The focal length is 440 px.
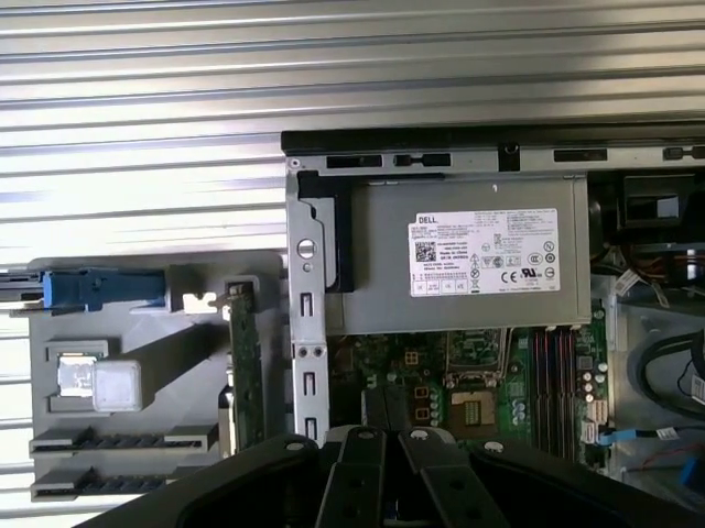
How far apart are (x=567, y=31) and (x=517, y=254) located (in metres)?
0.267

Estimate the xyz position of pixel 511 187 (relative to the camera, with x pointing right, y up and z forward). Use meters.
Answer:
(0.081, 0.042, 0.223)

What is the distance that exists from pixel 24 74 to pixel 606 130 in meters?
0.451

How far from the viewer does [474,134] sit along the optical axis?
8.35 inches

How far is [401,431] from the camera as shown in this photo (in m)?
0.122

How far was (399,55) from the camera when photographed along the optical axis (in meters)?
0.373

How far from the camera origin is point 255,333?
1.127 ft

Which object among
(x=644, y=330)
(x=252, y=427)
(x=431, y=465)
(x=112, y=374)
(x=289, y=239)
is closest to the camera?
(x=431, y=465)

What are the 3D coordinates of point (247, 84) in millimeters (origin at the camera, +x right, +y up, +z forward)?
(-91, 160, 373)

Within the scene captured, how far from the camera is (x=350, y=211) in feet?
0.693

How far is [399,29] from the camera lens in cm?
37.2

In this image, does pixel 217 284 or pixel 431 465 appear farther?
pixel 217 284

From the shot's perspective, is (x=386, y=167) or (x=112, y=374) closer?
(x=386, y=167)

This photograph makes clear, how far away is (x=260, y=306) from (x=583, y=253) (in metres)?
0.230

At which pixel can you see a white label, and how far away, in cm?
(474, 253), 22.3 cm

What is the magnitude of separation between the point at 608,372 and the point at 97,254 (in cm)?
45.7

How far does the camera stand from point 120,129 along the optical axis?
374 millimetres

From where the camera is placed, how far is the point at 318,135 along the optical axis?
0.210m
